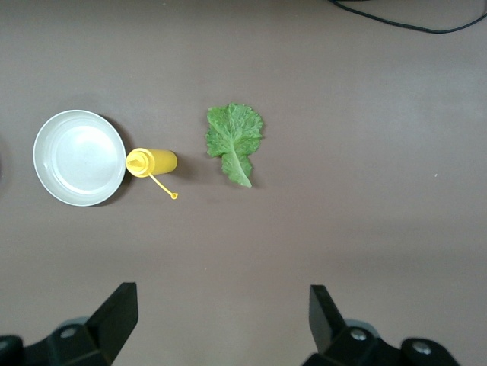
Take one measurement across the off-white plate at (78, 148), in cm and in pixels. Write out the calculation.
Actual size: about 19.8 cm
Opposite edges: (79, 110), (79, 205)
Size in pixels = 205 - 110 = 95 px
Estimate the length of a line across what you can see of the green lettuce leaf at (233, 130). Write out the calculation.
Actual size: about 13.9 cm
Opposite edges: (224, 172), (239, 104)
Size in pixels = sqrt((239 - 224)^2 + (172 - 104)^2) = 70 px
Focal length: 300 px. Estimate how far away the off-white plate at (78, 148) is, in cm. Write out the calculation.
Distance = focal length * actual size / size in pixels = 300 * 19.8 / 95 = 62.5 cm
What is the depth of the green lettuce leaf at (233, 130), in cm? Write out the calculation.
Distance = focal length * actual size / size in pixels = 300 * 13.9 / 70 = 59.6 cm
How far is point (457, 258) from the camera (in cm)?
60.4
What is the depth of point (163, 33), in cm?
59.4
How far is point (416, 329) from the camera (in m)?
0.62
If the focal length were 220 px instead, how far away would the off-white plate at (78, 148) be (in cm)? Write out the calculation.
Distance = focal length * actual size / size in pixels = 220 * 19.8 / 95 = 45.9 cm
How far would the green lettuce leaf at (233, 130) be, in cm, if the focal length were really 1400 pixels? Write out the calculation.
Distance = focal length * actual size / size in pixels = 1400 * 13.9 / 70 = 278.0 cm
